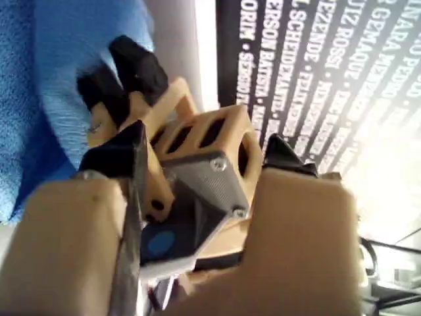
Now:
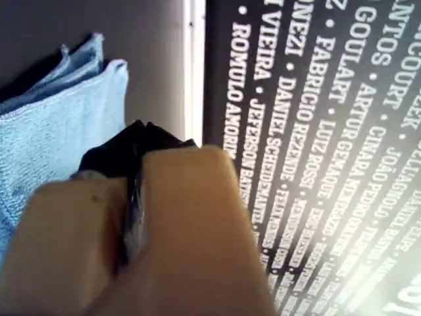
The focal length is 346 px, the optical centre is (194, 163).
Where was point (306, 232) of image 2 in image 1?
[329, 118]
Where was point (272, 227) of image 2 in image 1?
[293, 114]
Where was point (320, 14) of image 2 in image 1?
out of view
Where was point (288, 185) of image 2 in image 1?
[312, 66]
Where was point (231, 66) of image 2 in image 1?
out of view
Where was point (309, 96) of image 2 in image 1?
out of view
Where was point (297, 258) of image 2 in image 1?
[318, 145]
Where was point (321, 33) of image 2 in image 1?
out of view
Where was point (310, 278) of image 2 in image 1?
[331, 164]
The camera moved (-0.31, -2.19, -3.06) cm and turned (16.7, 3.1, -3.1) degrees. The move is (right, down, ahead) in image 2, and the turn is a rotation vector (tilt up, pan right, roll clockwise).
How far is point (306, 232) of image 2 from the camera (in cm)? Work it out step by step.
Same point in image 1: (329, 118)
Lens distortion: small
Without the rotation = (329, 118) rotated by (-16.7, -3.1, 3.1) degrees = (308, 226)
Disparity in y = 226 - 232 = -6 px, too small to triangulate
Depth: about 87.1 cm
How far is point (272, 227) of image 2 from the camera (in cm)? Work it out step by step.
Same point in image 1: (293, 114)
Lens distortion: small
Without the rotation = (293, 114) rotated by (-16.7, -3.1, 3.1) degrees = (273, 220)
Disparity in y = 220 - 227 = -7 px, too small to triangulate
Depth: about 89.7 cm
